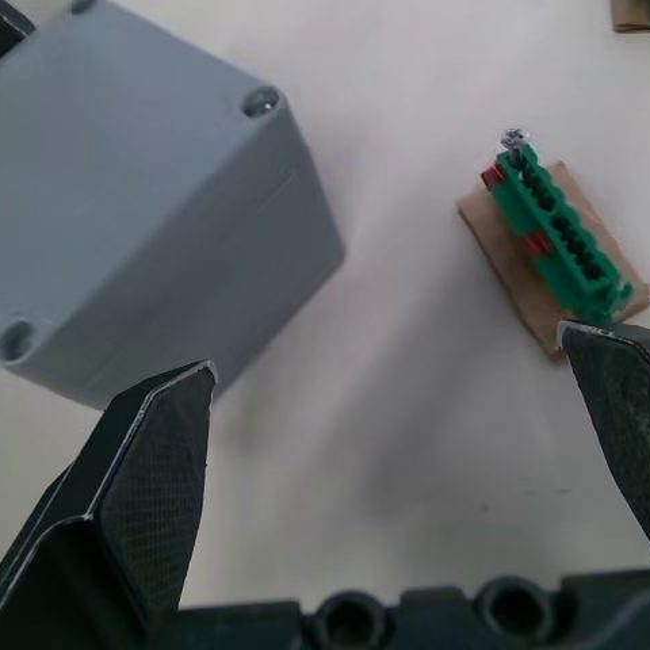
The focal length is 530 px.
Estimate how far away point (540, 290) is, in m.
0.128
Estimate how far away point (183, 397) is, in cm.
9.0
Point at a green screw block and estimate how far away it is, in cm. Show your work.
Location: (585, 283)
Endpoints: (531, 255), (579, 220)
Apparent size = √((579 - 531)² + (255 - 220)²) = 59 px
True size ≈ 1.3 cm
Depth = focal length · true size / apparent size = 530 · 1.3 / 59 = 11.7 cm
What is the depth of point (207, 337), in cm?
12.0
